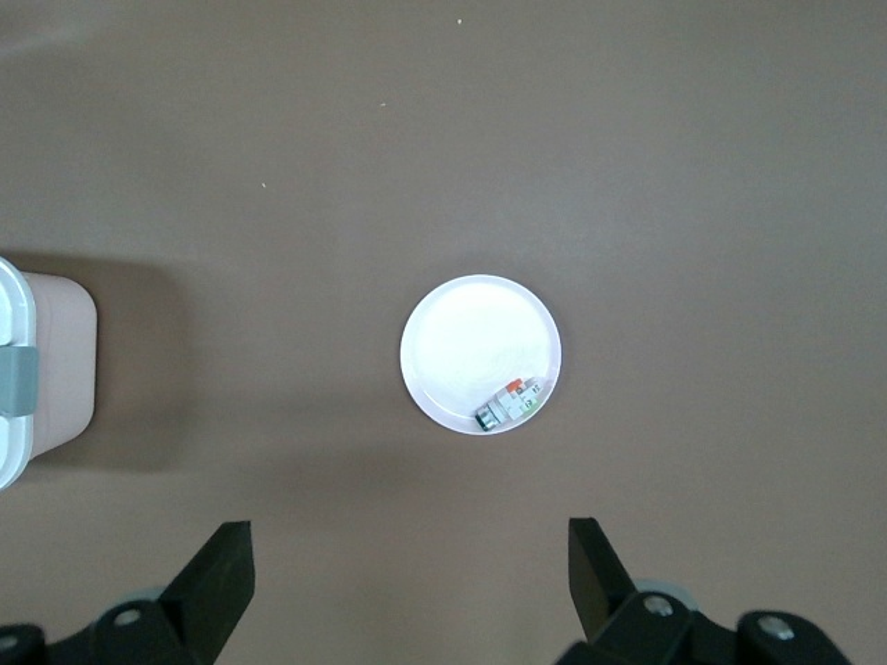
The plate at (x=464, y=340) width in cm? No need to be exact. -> 19
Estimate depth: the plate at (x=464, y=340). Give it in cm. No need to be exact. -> 63
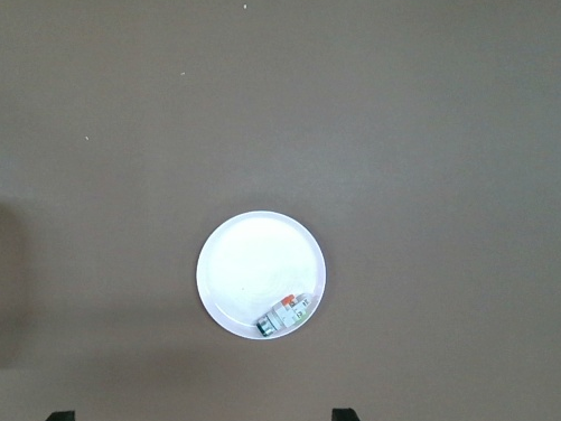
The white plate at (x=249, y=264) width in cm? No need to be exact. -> 18
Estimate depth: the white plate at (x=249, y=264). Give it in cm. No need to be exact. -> 63
